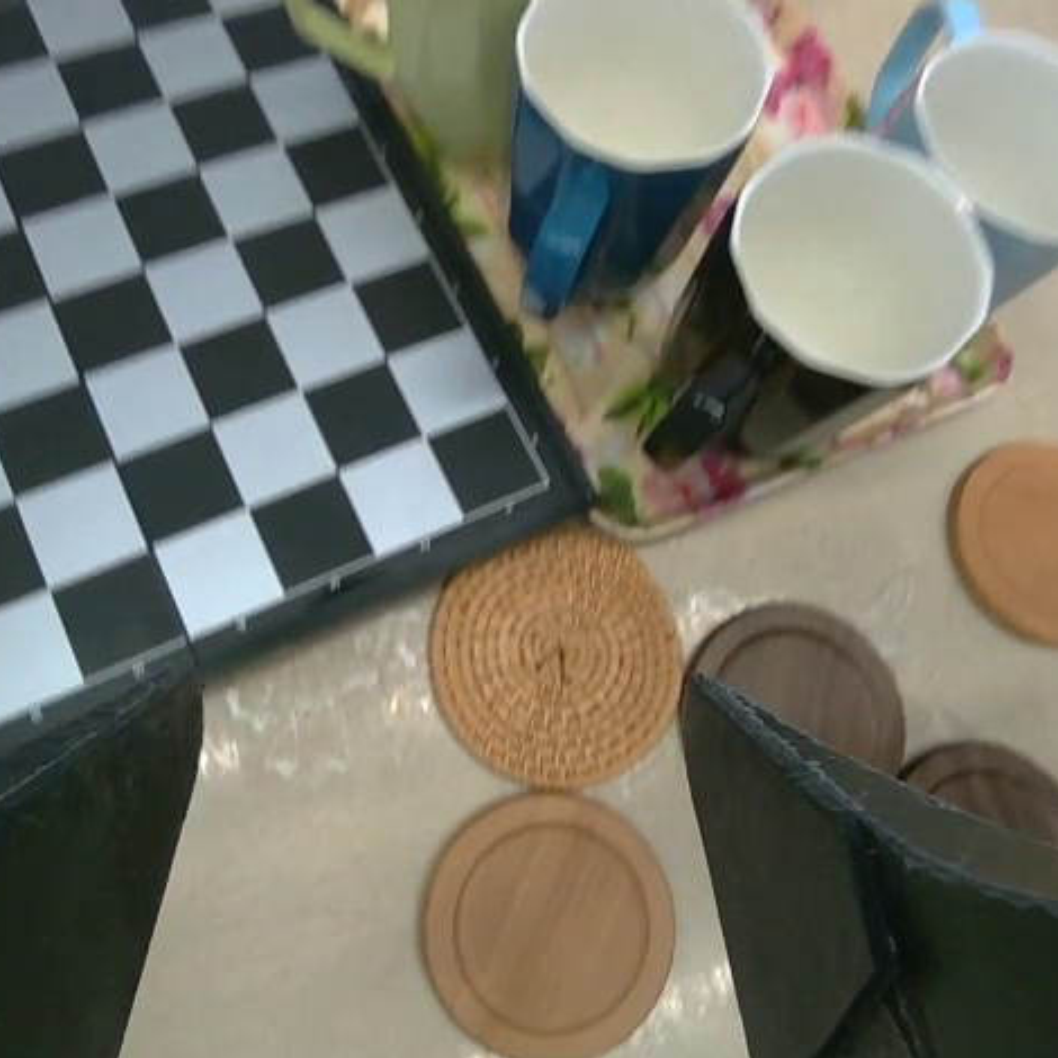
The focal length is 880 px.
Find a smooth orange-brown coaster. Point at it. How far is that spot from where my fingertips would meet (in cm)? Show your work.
Where the fingertips would meet: at (440, 692), depth ~ 14.8 cm
Smooth orange-brown coaster: at (548, 924), depth ~ 31.0 cm
Ahead = object depth - fingertip depth = 31.0 - 14.8 = 16.2 cm
Right of the fingertips ~ 2.9 cm
Down from the fingertips ~ 10.9 cm
Straight-line distance = sqrt(ahead**2 + right**2 + down**2) = sqrt(16.2**2 + 2.9**2 + 10.9**2) = 19.7 cm
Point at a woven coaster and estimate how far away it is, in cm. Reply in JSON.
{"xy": [554, 653], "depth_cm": 33.2}
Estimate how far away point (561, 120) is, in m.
0.27
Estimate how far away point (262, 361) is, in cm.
33.3
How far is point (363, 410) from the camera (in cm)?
33.3
